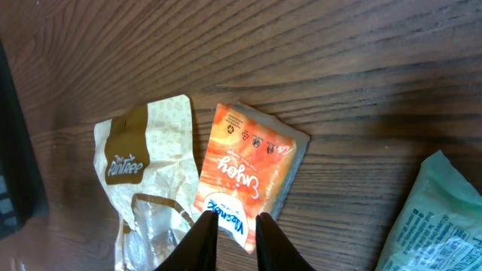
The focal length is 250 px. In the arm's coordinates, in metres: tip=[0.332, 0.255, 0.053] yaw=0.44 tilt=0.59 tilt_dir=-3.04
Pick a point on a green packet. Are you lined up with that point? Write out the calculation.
Green packet: pixel (434, 240)
Where the gripper would land: (276, 189)
Error right in the picture ~ 0.065 m
Error up in the picture ~ -0.004 m
Picture right, in the arm's axes = (cos(yaw), sin(yaw)) = (cos(0.44), sin(0.44)) = (0.905, 0.426)
Picture up, in the arm's axes = (-sin(yaw), cos(yaw)) = (-0.426, 0.905)
Move = error right * picture right + error up * picture up = 0.065 * (0.905, 0.426) + (-0.004) * (-0.426, 0.905) = (0.061, 0.024) m
New position = tip + move = (0.332, 0.255) + (0.061, 0.024) = (0.393, 0.279) m
Distance to move = sqrt(0.061**2 + 0.024**2) = 0.066 m
Lined up (within 0.02 m)? 0.066 >= 0.02, so no
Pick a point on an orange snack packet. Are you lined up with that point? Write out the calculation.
Orange snack packet: pixel (253, 153)
Where the gripper would land: (276, 189)
Error right in the picture ~ -0.013 m
Error up in the picture ~ 0.017 m
Picture right, in the arm's axes = (cos(yaw), sin(yaw)) = (cos(0.44), sin(0.44)) = (0.905, 0.426)
Picture up, in the arm's axes = (-sin(yaw), cos(yaw)) = (-0.426, 0.905)
Move = error right * picture right + error up * picture up = -0.013 * (0.905, 0.426) + 0.017 * (-0.426, 0.905) = (-0.019, 0.010) m
New position = tip + move = (0.332, 0.255) + (-0.019, 0.010) = (0.313, 0.265) m
Distance to move = sqrt((-0.019)**2 + 0.010**2) = 0.021 m
Lined up (within 0.02 m)? 0.021 >= 0.02, so no
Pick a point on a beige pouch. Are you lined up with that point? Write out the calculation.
Beige pouch: pixel (146, 170)
Where the gripper would land: (276, 189)
Error right in the picture ~ -0.111 m
Error up in the picture ~ -0.016 m (measured in the arm's xy plane; from this camera angle, the point appears above the landing spot)
Picture right, in the arm's axes = (cos(yaw), sin(yaw)) = (cos(0.44), sin(0.44)) = (0.905, 0.426)
Picture up, in the arm's axes = (-sin(yaw), cos(yaw)) = (-0.426, 0.905)
Move = error right * picture right + error up * picture up = -0.111 * (0.905, 0.426) + (-0.016) * (-0.426, 0.905) = (-0.094, -0.062) m
New position = tip + move = (0.332, 0.255) + (-0.094, -0.062) = (0.238, 0.193) m
Distance to move = sqrt((-0.094)**2 + (-0.062)**2) = 0.113 m
Lined up (within 0.02 m)? 0.113 >= 0.02, so no
